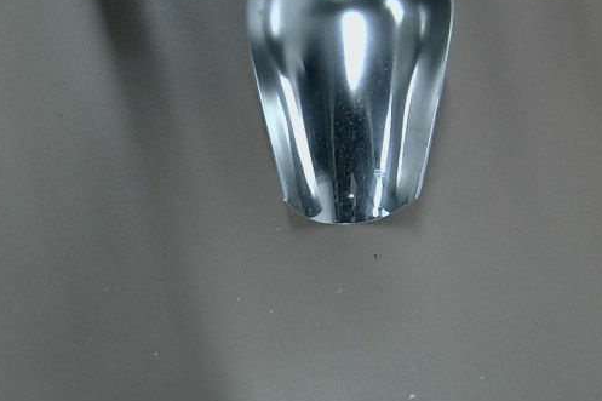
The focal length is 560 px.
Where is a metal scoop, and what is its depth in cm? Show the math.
Location: (350, 36)
Edges: (259, 93), (440, 93)
Size in the image = 440 - 259 = 181 px
Real size ≈ 9.1 cm
Distance = focal length × real size / size in the image = 560 × 9.1 / 181 = 28.2 cm
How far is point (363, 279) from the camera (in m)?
0.31
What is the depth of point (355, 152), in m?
0.28
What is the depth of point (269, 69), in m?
0.28
